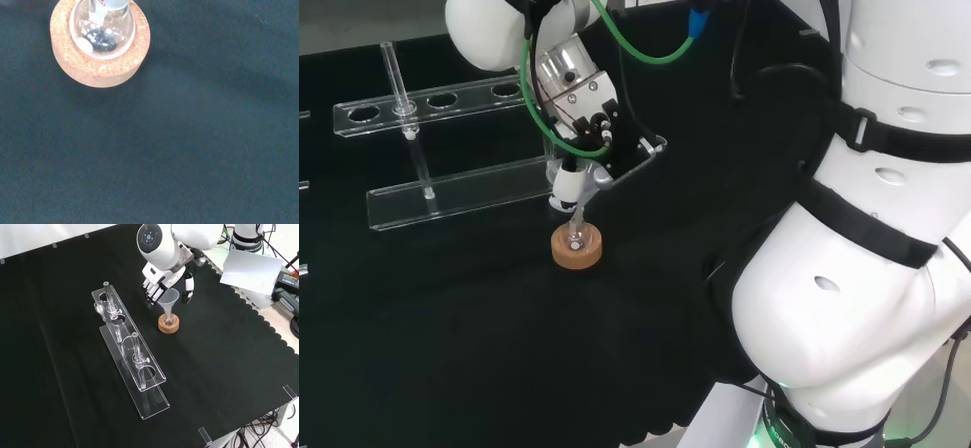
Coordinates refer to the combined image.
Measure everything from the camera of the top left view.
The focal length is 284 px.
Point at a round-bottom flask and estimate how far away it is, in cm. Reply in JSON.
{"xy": [101, 26], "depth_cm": 20.6}
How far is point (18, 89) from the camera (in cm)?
22.8
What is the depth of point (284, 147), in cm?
28.0
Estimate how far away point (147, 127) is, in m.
0.248
